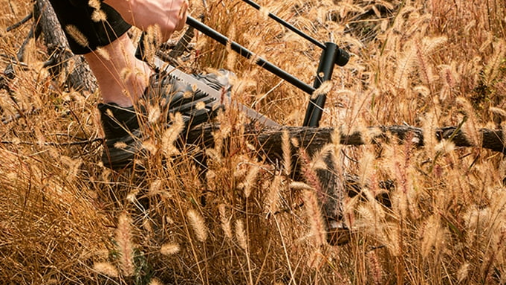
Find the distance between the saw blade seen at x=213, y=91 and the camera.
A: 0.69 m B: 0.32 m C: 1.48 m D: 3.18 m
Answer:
C
